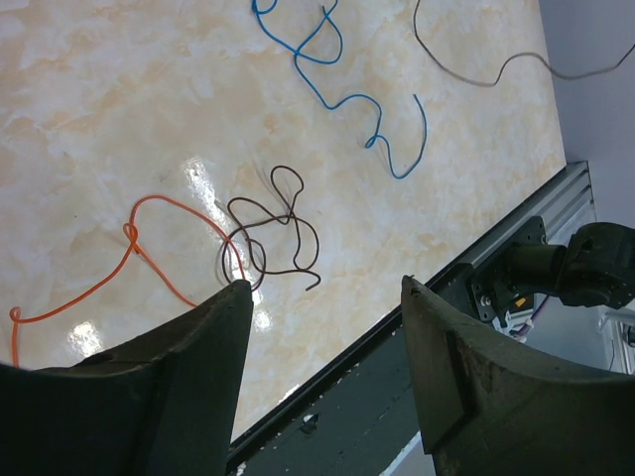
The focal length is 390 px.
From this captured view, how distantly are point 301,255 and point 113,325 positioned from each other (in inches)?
5.75

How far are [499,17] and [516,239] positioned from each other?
0.294 meters

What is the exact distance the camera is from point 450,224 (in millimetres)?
448

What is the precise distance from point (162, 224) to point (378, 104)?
0.764 feet

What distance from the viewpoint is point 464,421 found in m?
0.079

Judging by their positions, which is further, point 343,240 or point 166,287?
point 343,240

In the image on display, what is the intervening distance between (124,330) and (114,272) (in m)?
0.038

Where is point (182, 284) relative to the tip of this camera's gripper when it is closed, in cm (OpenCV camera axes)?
(-9.7, 1.2, 11.6)

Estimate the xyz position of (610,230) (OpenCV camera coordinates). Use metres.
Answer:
(0.308, -0.009, 0.410)

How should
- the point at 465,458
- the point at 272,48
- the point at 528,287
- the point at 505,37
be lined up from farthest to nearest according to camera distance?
the point at 505,37
the point at 528,287
the point at 272,48
the point at 465,458

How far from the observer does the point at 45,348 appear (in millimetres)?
219

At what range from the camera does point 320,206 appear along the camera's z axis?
0.335 meters

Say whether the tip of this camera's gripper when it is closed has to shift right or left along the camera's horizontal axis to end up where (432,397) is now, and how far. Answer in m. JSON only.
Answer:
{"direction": "right", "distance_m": 0.029}

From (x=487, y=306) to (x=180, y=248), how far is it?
37.7 centimetres

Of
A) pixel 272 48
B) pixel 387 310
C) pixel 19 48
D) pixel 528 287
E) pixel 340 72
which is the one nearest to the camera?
pixel 19 48

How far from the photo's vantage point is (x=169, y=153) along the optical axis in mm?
258

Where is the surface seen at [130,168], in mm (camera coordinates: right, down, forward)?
(-122, -45, 244)

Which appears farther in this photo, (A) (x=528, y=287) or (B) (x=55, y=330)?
(A) (x=528, y=287)

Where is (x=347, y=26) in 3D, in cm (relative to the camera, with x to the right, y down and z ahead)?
(2.3, -19.3, 34.9)

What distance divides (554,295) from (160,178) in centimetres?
44.3

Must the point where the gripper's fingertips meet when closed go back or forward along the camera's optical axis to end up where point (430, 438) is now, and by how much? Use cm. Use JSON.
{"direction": "back", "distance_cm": 4.3}

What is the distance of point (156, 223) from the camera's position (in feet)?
0.834

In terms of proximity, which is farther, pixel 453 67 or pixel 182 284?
pixel 453 67

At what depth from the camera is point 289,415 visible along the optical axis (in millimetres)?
320

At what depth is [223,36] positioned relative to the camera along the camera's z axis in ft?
0.917

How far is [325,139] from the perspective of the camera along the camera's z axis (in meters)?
0.337

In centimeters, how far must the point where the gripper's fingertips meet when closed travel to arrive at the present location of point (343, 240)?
20.4
